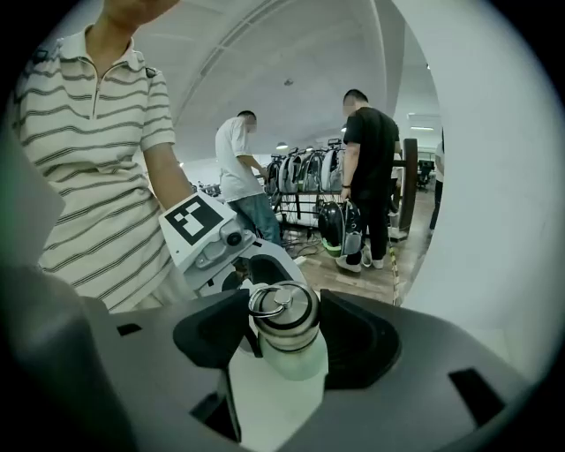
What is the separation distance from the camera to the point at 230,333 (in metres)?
0.07

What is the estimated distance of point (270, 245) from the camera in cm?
17.5

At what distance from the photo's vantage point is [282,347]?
81 mm

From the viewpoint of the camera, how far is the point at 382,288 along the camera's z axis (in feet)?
3.14

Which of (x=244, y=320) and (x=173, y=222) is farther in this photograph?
(x=173, y=222)

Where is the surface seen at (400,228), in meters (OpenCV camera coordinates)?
(1.531, 0.036, 1.417)

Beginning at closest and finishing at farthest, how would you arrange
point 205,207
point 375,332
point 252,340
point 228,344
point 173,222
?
point 375,332
point 228,344
point 252,340
point 173,222
point 205,207

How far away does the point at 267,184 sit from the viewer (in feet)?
5.16

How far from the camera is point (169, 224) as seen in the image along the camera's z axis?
0.12 m

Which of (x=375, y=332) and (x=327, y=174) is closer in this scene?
(x=375, y=332)

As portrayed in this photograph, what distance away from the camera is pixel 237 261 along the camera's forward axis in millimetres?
162

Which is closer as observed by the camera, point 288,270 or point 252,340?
point 252,340

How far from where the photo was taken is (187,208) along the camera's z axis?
5.32 inches

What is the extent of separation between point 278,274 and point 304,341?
0.09 metres

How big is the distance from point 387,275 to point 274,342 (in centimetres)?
145.5

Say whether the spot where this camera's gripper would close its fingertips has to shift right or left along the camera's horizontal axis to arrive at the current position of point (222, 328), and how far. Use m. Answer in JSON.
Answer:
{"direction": "left", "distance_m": 0.026}

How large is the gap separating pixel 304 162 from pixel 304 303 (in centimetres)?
137.0

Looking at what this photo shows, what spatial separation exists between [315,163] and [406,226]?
1422 millimetres

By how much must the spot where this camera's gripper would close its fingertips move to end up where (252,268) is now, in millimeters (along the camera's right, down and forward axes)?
(-33, 3, 58)

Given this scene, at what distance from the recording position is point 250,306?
0.09 m

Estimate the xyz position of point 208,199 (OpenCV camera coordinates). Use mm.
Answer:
(-93, -33, 153)

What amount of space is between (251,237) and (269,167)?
153.0cm

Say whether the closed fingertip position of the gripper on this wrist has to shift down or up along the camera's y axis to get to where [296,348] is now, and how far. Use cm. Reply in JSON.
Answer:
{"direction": "down", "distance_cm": 4.2}

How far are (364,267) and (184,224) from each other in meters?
1.50

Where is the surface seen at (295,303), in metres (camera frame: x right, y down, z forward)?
(0.009, 0.060, 0.094)

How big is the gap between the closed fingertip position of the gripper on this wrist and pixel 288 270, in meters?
0.05

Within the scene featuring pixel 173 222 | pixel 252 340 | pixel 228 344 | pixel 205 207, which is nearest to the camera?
pixel 228 344
